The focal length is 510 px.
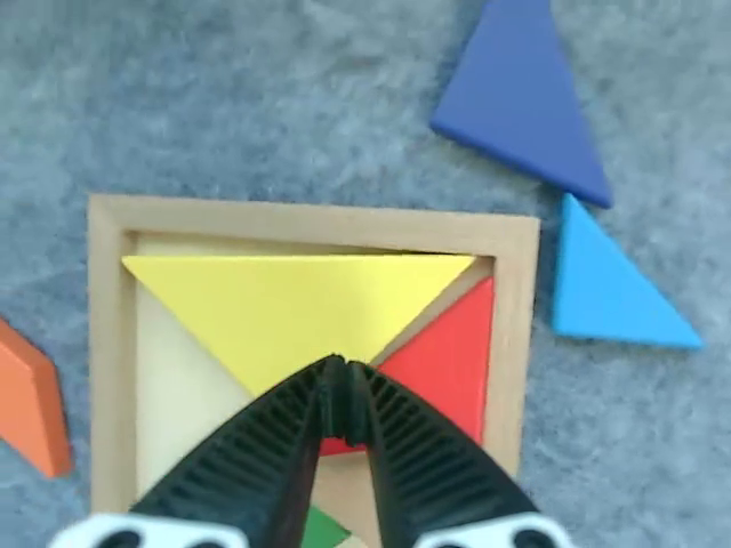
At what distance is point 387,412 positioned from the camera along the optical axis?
105 mm

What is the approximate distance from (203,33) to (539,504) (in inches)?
6.18

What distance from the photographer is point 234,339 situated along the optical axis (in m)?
0.14

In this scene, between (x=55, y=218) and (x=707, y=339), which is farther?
(x=55, y=218)

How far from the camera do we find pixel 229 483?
3.30 inches

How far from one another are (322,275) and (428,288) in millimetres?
27

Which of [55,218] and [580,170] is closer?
[580,170]

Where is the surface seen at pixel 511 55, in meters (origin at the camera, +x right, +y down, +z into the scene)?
(0.031, -0.051, 0.121)

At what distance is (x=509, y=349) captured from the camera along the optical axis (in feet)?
0.42

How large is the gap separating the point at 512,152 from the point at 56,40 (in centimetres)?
13.5

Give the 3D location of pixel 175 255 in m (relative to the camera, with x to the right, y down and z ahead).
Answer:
(-0.057, -0.005, 0.143)

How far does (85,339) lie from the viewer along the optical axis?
158 mm

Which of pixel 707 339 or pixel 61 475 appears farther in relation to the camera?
pixel 61 475

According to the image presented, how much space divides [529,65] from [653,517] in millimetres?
118

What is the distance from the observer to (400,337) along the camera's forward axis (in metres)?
0.13

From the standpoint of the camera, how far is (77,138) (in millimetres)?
153

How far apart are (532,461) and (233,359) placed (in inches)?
3.32

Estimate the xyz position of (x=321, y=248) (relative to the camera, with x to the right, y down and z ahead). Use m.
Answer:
(-0.015, -0.007, 0.135)

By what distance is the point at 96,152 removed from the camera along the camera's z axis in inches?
5.98

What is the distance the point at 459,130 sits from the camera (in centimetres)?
12.4

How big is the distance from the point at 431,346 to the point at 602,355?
1.72 inches
